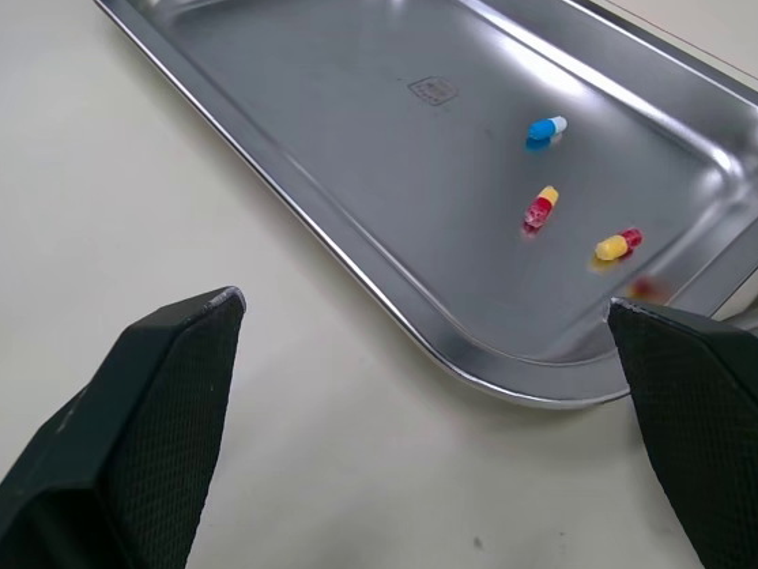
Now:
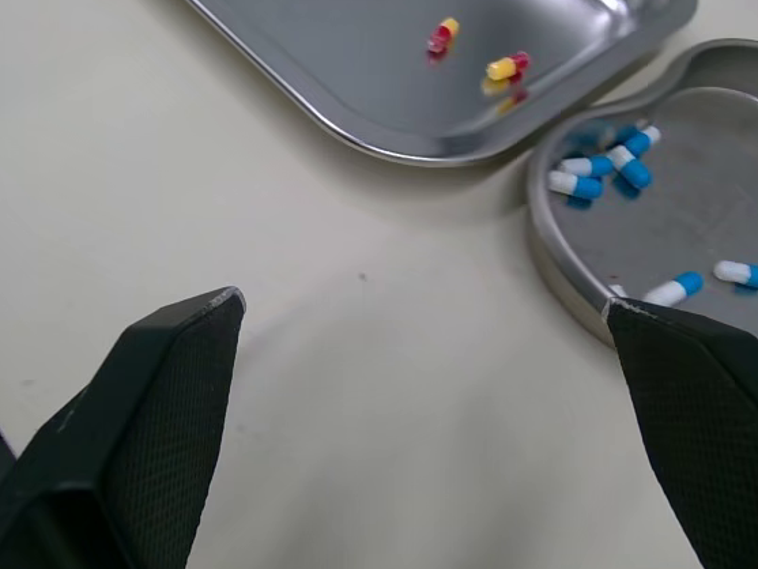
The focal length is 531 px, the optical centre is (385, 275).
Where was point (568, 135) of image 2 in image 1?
hidden
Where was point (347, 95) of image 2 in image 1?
[442, 286]
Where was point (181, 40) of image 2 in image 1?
[261, 220]
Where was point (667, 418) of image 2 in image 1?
on the gripper
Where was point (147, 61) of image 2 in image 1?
[225, 247]
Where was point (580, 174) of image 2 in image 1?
hidden
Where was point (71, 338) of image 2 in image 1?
out of view
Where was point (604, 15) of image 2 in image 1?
[717, 177]
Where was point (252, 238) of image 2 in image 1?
[340, 484]
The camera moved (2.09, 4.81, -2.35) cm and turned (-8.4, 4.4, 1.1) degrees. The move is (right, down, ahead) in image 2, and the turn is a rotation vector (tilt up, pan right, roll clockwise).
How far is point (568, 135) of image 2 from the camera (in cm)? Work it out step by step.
Same point in image 1: hidden, so can't triangulate
Depth by eye ~ 18.5 cm
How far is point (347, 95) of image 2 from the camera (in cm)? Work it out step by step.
Same point in image 1: (442, 286)
Lens distortion: small
Without the rotation = (442, 286) rotated by (8.4, -4.4, -1.1) degrees = (401, 207)
Shift in y = 207 - 95 = 112 px
Pixels from centre = 207 - 275 = -68 px
Depth = (focal length * move down - pixels from centre * move ahead) / shift = (531 * 4.81 - (-68) * (-2.35)) / 112 = (2554.11 - 159.8) / 112 = 2394.31 / 112 = 21.4 cm
